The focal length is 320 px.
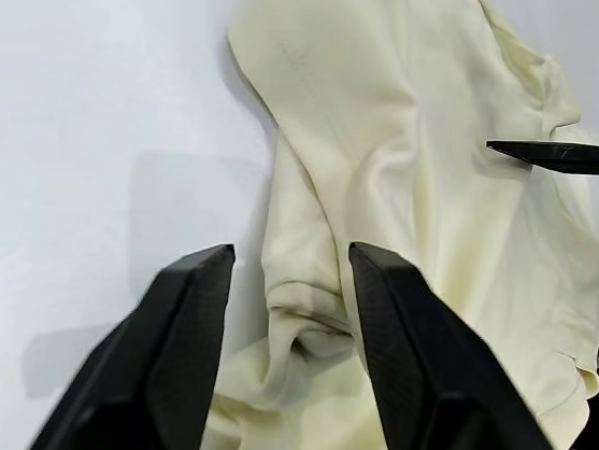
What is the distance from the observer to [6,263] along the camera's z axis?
0.092m

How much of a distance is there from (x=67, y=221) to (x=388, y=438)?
0.106 m

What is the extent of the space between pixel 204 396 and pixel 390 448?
44 millimetres

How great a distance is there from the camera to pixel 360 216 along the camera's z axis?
4.83 inches

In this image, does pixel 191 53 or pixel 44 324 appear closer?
pixel 44 324

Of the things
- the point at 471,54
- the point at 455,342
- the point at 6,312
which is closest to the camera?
the point at 455,342

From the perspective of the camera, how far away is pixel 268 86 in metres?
0.138

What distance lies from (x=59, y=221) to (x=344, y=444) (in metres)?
0.123

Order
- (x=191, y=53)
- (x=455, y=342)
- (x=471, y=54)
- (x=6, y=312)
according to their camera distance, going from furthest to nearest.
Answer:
(x=471, y=54)
(x=191, y=53)
(x=6, y=312)
(x=455, y=342)

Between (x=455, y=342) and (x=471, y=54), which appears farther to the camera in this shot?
(x=471, y=54)

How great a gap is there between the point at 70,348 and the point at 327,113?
12.1 cm

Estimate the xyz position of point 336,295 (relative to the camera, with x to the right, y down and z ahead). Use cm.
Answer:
(1.3, 2.5, 11.3)

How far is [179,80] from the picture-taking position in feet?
0.401

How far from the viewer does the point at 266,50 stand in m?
0.137

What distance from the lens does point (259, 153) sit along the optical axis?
135 mm

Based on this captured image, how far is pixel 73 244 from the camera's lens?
0.329 ft

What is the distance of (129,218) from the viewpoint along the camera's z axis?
0.108 m

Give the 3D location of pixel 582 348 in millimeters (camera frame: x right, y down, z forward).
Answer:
(246, 107, 263)

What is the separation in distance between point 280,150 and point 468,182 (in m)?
0.144

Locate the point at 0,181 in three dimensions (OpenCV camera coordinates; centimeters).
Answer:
(-8.3, -1.2, 9.5)

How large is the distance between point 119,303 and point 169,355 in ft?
0.181

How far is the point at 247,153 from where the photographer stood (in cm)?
13.2

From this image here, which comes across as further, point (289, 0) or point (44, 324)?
point (289, 0)
